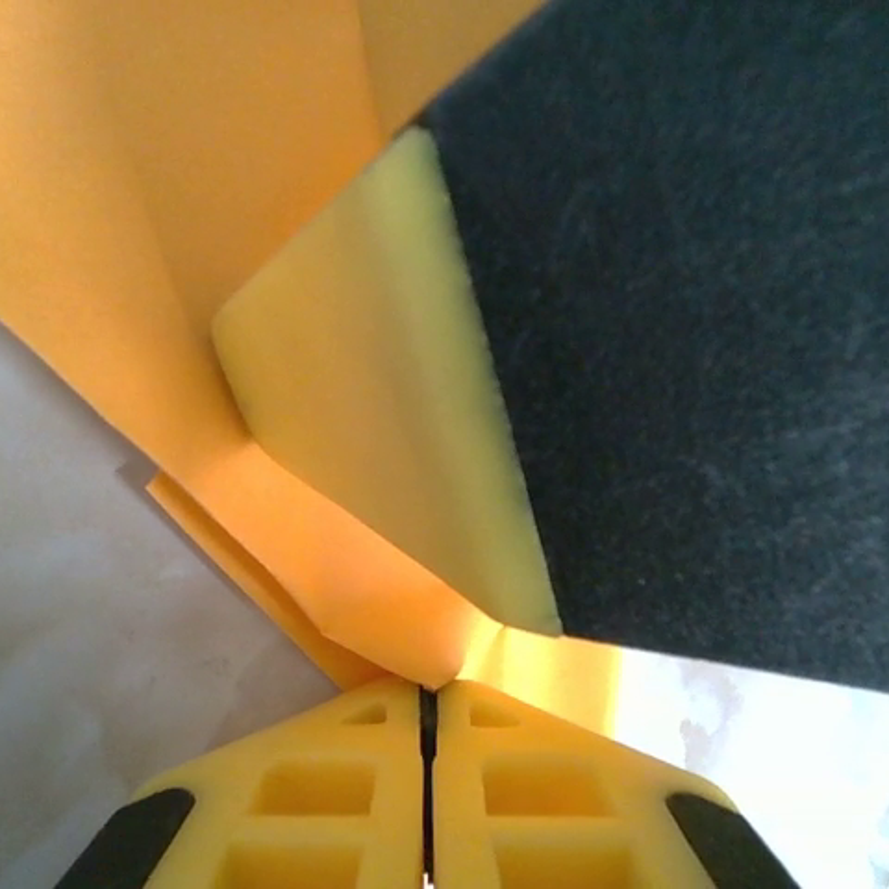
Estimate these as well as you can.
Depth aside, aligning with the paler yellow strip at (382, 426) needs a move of 0.4cm left and 5.0cm up.
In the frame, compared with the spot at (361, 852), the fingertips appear higher.
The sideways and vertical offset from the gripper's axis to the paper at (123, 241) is 3.0cm left and 5.9cm up.
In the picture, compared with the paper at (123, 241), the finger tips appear lower.
